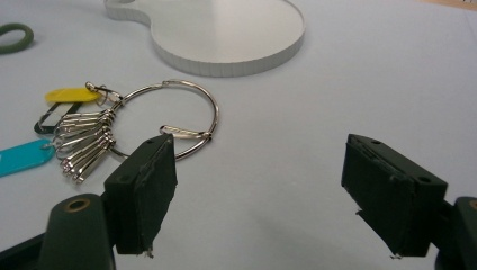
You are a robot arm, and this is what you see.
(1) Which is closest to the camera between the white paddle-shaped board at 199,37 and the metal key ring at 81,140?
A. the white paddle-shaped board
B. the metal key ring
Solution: B
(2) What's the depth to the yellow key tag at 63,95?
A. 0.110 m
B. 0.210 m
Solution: B
